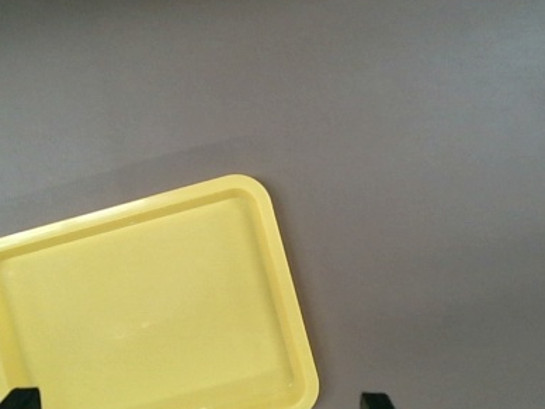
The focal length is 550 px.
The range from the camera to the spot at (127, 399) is 590 mm.
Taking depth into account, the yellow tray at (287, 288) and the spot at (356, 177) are 140 mm apart.
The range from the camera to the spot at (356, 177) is 592 mm.
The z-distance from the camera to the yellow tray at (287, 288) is 567 mm.
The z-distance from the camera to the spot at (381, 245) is 595 mm.
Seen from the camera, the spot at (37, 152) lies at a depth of 580 mm.
